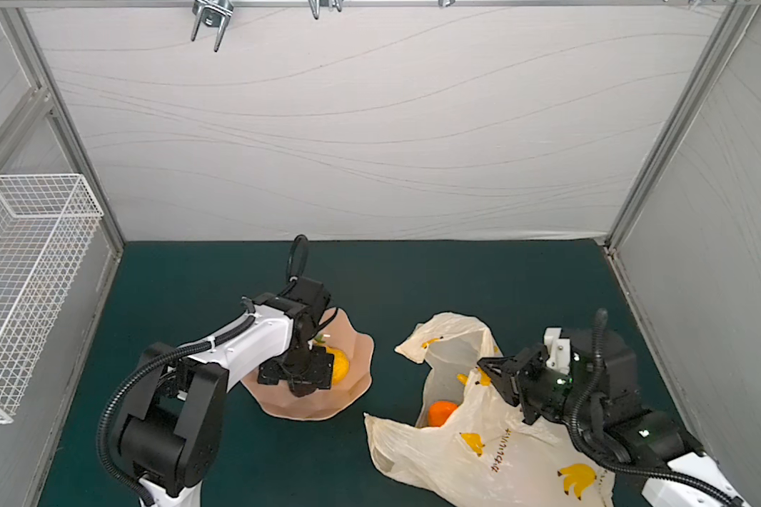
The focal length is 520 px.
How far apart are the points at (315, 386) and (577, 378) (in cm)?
41.9
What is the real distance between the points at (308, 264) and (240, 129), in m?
0.371
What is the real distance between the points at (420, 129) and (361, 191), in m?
0.199
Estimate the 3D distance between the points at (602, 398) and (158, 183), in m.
0.973
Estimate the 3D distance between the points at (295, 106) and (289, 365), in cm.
50.1
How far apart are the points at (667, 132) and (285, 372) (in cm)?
88.8
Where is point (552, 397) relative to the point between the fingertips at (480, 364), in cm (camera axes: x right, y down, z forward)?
6.0, 2.4, -12.5
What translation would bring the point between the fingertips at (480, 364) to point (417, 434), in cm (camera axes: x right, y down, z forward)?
-10.2, 9.0, -5.6
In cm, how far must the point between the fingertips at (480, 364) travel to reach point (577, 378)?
18.9
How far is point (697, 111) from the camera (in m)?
0.997
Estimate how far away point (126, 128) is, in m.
1.035
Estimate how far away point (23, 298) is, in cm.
62.5
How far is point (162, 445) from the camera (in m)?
0.515
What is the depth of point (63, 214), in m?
0.719
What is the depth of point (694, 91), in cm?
96.6
